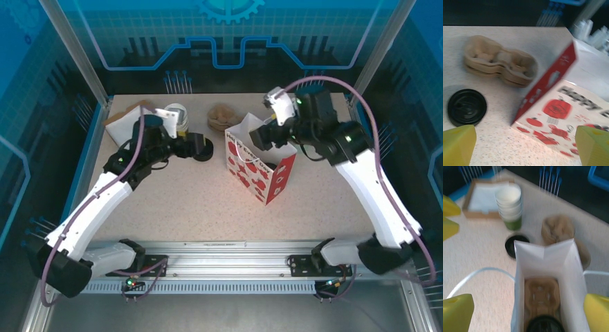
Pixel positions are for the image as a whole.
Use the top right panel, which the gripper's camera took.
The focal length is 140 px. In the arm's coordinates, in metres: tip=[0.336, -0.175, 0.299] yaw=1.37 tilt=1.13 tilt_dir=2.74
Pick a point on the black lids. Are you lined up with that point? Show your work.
Black lids: at (467, 106)
Where the gripper would land, going straight down: (479, 163)
Error right in the picture: about -0.056 m
Error up in the picture: about 0.115 m
Picture right, in the arm's axes = (cos(yaw), sin(yaw)) = (cos(1.37), sin(1.37)) = (0.199, 0.980)
Picture up, in the arm's axes = (-sin(yaw), cos(yaw)) = (-0.980, 0.199)
Move = error right * picture right + error up * picture up = -0.056 * (0.199, 0.980) + 0.115 * (-0.980, 0.199) = (-0.124, -0.032) m
Target = tip + move = (0.336, -0.175) + (-0.124, -0.032) = (0.212, -0.207) m
Distance to move = sqrt((-0.124)^2 + (-0.032)^2) = 0.128 m
Lined up (within 0.02 m)? 0.128 >= 0.02, so no
